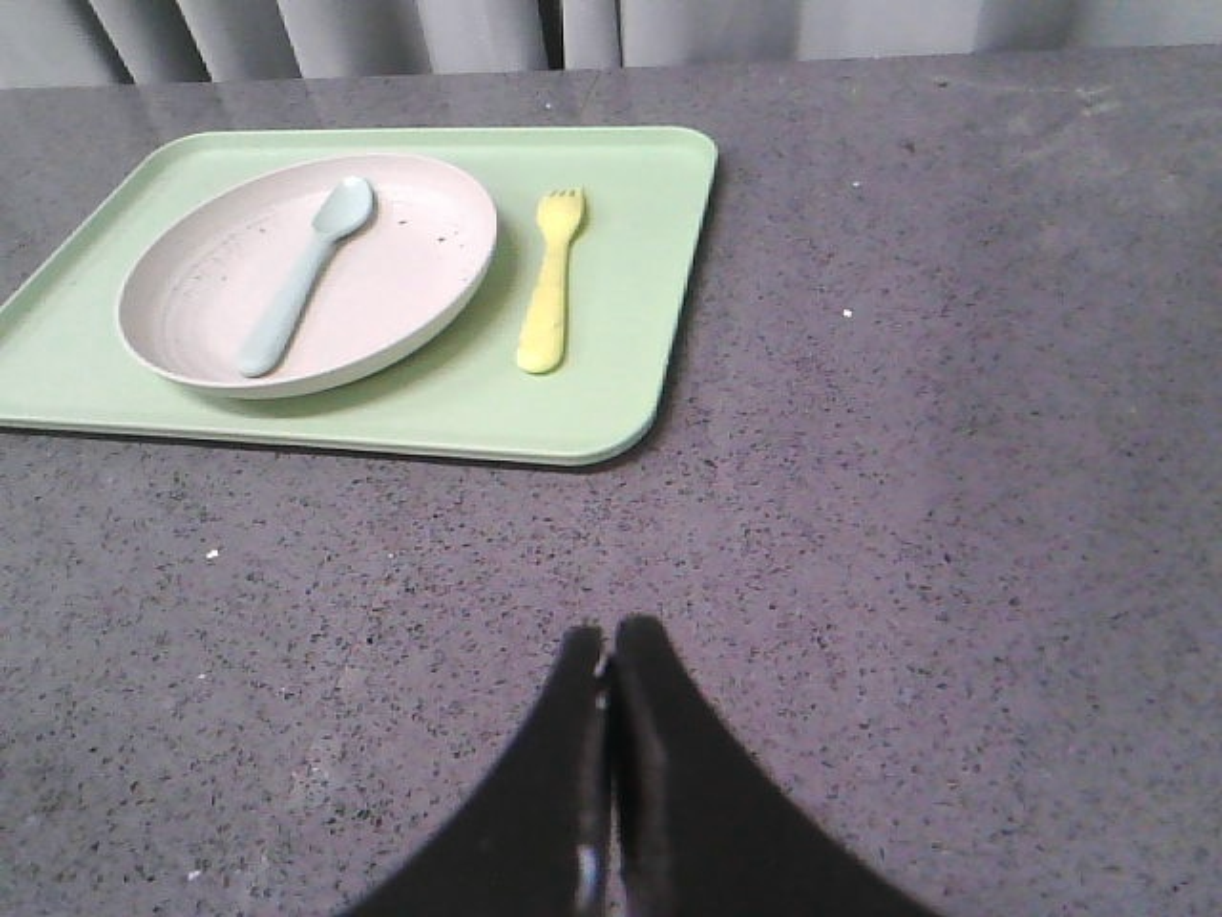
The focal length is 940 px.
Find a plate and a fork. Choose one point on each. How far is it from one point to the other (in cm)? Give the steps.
Plate: pixel (405, 276), depth ≈ 50.4 cm
Fork: pixel (562, 209), depth ≈ 52.2 cm
Gap in the image plane ≈ 9.2 cm
Depth gap = 52.2 - 50.4 = 1.8 cm
Distance = √(gap in the image plane² + depth gap²) = √(9.2² + 1.8²) = 9.4 cm
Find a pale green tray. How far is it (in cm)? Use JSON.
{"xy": [455, 400], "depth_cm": 43.6}
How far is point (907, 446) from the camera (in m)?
0.39
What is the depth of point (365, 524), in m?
0.39
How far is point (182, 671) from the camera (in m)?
0.36
